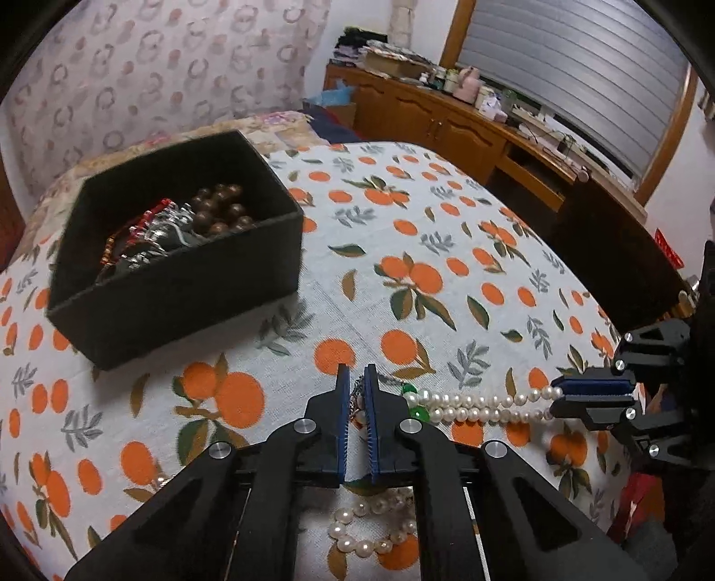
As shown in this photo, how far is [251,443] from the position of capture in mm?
105

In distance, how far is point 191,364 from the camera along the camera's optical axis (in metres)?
0.119

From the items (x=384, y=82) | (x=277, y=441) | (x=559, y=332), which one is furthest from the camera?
(x=384, y=82)

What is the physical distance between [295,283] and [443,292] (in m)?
0.099

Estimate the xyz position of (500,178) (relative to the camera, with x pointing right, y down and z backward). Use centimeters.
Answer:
(72.4, -63.6, -114.6)

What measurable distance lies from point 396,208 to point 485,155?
1.188 m

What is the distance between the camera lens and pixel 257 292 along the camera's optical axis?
136mm

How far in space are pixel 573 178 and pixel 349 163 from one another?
3.701ft

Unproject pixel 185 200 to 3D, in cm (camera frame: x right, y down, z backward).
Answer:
(-13.5, -8.1, -17.5)

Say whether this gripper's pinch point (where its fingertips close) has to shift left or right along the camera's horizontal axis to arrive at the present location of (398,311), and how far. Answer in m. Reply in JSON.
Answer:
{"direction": "right", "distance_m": 0.025}

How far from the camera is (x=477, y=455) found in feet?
0.227

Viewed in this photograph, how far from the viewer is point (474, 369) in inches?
5.98

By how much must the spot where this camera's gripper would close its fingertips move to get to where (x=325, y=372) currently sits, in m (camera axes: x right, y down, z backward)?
(-0.015, -0.001, -0.003)

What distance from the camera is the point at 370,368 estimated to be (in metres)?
0.120

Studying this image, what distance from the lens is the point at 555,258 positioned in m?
0.260

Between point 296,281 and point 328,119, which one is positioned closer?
point 296,281

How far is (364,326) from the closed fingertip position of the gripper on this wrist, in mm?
33

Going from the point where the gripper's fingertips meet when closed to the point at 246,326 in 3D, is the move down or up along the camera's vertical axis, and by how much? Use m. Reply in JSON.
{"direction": "up", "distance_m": 0.023}

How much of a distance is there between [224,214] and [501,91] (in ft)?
5.907

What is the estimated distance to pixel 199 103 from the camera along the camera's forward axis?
4.083 ft

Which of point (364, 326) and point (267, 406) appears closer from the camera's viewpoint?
point (267, 406)

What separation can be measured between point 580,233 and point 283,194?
2.265 feet

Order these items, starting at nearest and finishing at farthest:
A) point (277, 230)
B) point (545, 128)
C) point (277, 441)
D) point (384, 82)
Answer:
1. point (277, 441)
2. point (277, 230)
3. point (545, 128)
4. point (384, 82)

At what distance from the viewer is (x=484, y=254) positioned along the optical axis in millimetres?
223

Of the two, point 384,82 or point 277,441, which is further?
point 384,82

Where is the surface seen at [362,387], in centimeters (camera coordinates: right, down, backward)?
(0.3, 4.1, -13.2)
